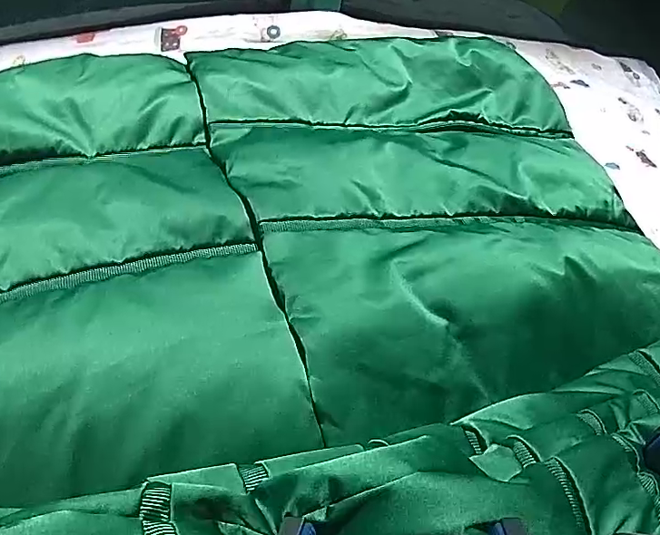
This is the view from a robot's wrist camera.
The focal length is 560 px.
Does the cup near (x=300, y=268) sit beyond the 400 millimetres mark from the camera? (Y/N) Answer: no cup in this image
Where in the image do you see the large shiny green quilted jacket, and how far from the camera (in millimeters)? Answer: (x=221, y=267), 202 millimetres
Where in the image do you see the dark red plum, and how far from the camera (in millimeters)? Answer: not found
